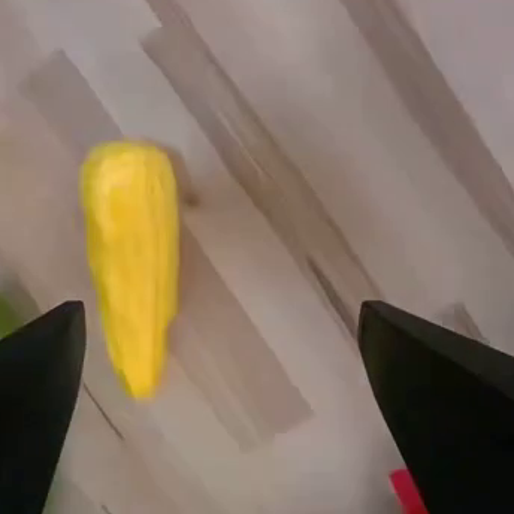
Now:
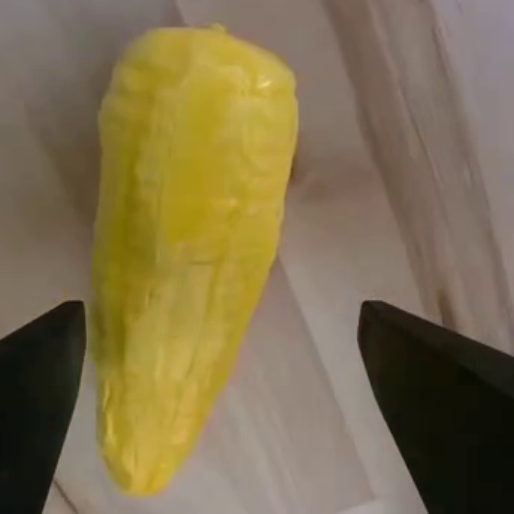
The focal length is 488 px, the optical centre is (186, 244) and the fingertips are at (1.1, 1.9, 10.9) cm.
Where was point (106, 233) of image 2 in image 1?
[91, 253]
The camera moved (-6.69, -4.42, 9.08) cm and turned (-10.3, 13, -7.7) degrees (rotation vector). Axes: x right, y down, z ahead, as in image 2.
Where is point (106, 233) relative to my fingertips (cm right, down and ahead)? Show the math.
Same point in image 1: (91, 253)
Lens distortion: small
With the camera's turn undone = (91, 253) rotated by (10.3, -13, 7.7) degrees = (-28, 140)
Parallax in x = -28 - 106 = -134 px
Pixels from centre = -28 - 186 = -214 px
Depth = (focal length * move right - pixels from centre * move ahead) / parallax = (488 * (-6.69) - (-214) * 9.08) / (-134) = (-3264.72 - (-1943.12)) / (-134) = -1321.6 / (-134) = 9.9 cm
Right of the camera = (x - centre x) * depth / focal length = (106 - 186) * 9.9 / 488 = -1.6 cm
Down from the camera = (y - centre y) * depth / focal length = (233 - 244) * 9.9 / 488 = -0.2 cm
From the fingertips = (right, down, depth) - fingertips = (-1.6, -0.2, 9.9) - (1.1, 1.9, 10.9) = (-2.7, -2.1, -1.0) cm
Would the fingertips close on that exact spot? no
